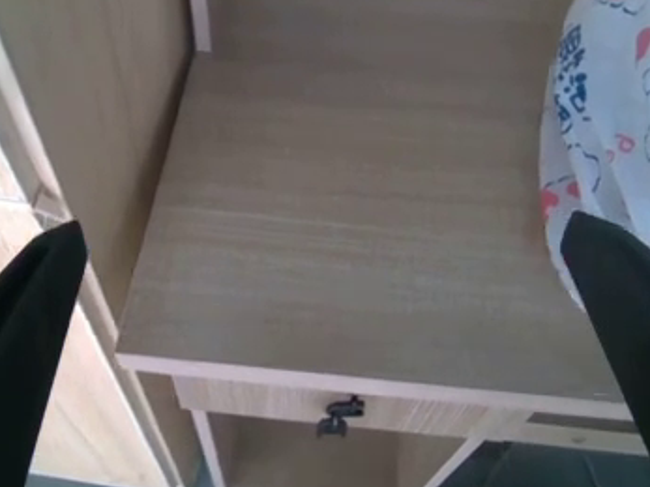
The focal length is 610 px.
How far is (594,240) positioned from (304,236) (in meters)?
0.365

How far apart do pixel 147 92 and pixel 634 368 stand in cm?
45.4

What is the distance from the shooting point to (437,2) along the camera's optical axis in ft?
2.213

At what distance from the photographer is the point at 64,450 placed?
80.7 centimetres

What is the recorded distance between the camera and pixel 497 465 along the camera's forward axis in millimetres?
1093

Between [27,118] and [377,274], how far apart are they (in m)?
0.264

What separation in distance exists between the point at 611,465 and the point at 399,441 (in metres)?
0.425

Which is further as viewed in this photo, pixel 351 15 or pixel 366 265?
pixel 351 15

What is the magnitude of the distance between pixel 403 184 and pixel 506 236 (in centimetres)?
9.1

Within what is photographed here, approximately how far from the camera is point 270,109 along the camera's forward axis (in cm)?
56.2

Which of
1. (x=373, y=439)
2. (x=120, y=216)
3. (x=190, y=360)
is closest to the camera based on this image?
(x=190, y=360)

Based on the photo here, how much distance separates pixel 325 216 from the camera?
498 mm

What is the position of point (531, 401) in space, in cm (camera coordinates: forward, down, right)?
(43.3, 10.7, 13.6)

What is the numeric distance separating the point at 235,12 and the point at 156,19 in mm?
163

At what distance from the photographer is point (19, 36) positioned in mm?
292

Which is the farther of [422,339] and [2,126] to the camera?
[422,339]

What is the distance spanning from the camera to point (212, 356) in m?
0.417

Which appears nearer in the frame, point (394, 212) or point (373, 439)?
point (394, 212)

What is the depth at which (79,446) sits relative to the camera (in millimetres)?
774

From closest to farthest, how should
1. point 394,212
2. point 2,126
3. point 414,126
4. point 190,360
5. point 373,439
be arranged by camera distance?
point 2,126 < point 190,360 < point 394,212 < point 414,126 < point 373,439

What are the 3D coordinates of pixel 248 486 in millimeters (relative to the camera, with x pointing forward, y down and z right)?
(925, 367, -119)

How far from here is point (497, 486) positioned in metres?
1.074

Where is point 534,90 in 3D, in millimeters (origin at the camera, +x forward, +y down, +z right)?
(609, -141, 192)
